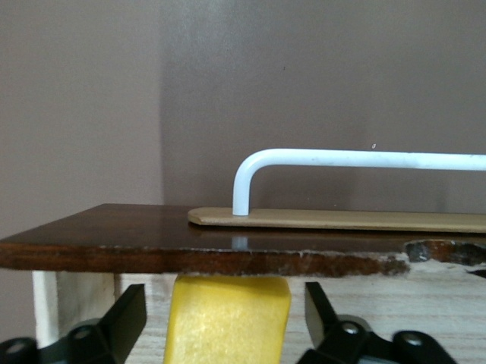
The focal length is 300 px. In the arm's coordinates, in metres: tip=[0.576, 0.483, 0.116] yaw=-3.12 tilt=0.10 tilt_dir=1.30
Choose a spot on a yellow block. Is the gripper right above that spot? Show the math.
Yellow block: at (228, 318)
Going straight down, the gripper lands at: (225, 290)
Gap right in the image ≈ 0.005 m
Gap up in the image ≈ 0.017 m, ignoring height (the point only appears below the landing spot because of the viewpoint)
Image right, in the arm's axes = (cos(yaw), sin(yaw)) = (cos(-3.12), sin(-3.12)) = (-1.000, -0.022)
Image up, in the arm's axes = (-sin(yaw), cos(yaw)) = (0.022, -1.000)
Move = gap right · image right + gap up · image up = 0.005 · (-1.000, -0.022) + 0.017 · (0.022, -1.000) = (-0.005, -0.017) m
Target = tip + move = (0.576, 0.483) + (-0.005, -0.017) = (0.571, 0.466) m
Length of the move = √((-0.005)² + (-0.017)²) = 0.018 m
Lined up (within 0.02 m)? 0.018 < 0.02, so yes
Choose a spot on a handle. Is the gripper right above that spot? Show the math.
Handle: at (358, 158)
Going straight down, the gripper lands at: (225, 290)
Gap right in the image ≈ 0.060 m
Gap up in the image ≈ 0.077 m
Image right, in the arm's axes = (cos(yaw), sin(yaw)) = (cos(-3.12), sin(-3.12)) = (-1.000, -0.022)
Image up, in the arm's axes = (-sin(yaw), cos(yaw)) = (0.022, -1.000)
Move = gap right · image right + gap up · image up = 0.060 · (-1.000, -0.022) + 0.077 · (0.022, -1.000) = (-0.058, -0.078) m
Target = tip + move = (0.576, 0.483) + (-0.058, -0.078) = (0.518, 0.405) m
Length of the move = √((-0.058)² + (-0.078)²) = 0.097 m
Lined up (within 0.02 m)? 0.097 ≥ 0.02, so no
